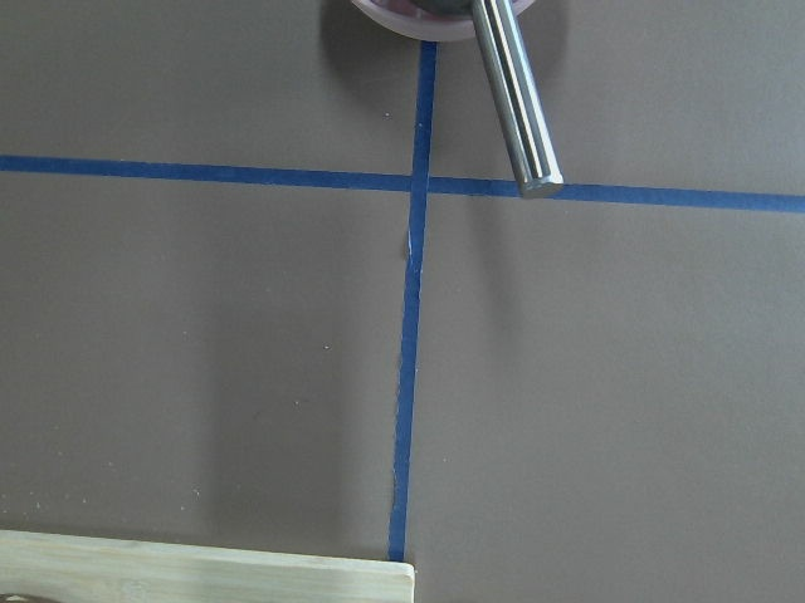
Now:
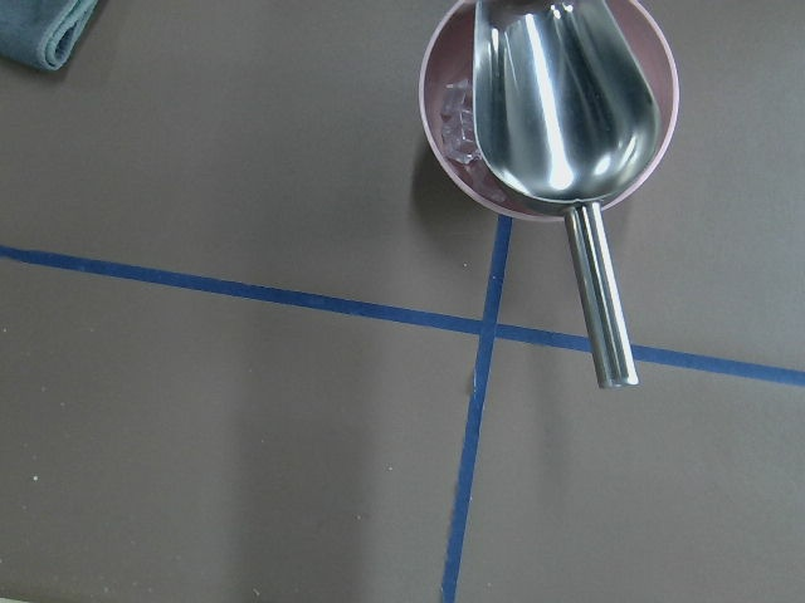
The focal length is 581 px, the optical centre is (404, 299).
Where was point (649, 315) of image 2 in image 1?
[597, 150]
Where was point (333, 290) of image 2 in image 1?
[245, 159]
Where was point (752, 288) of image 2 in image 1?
[711, 107]
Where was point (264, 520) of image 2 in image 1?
[197, 416]
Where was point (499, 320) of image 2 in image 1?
[431, 173]
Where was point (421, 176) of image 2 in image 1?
[328, 16]
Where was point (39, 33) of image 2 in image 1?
out of view
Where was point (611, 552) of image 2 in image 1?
[575, 412]
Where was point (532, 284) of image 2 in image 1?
[464, 128]
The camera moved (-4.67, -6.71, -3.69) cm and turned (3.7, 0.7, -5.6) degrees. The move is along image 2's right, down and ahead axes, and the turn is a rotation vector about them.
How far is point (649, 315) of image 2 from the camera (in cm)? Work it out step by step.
In image 1: (597, 150)
Lens distortion: small
Corrected for the turn = (597, 150) rotated by (-3.7, -0.7, 5.6) degrees = (598, 209)
Disparity in y = 209 - 315 = -106 px
Pixels from centre = 209 - 299 = -90 px
Depth = (focal length * move down - pixels from centre * move ahead) / disparity = (581 * (-6.71) - (-90) * (-3.69)) / (-106) = (-3898.51 - 332.1) / (-106) = -4230.61 / (-106) = 39.9 cm
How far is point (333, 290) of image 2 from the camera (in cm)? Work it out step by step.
In image 1: (245, 159)
Lens distortion: small
Corrected for the turn = (245, 159) rotated by (-3.7, -0.7, 5.6) degrees = (252, 183)
Disparity in y = 183 - 290 = -107 px
Pixels from centre = 183 - 299 = -116 px
Depth = (focal length * move down - pixels from centre * move ahead) / disparity = (581 * (-6.71) - (-116) * (-3.69)) / (-107) = (-3898.51 - 428.04) / (-107) = -4326.55 / (-107) = 40.4 cm
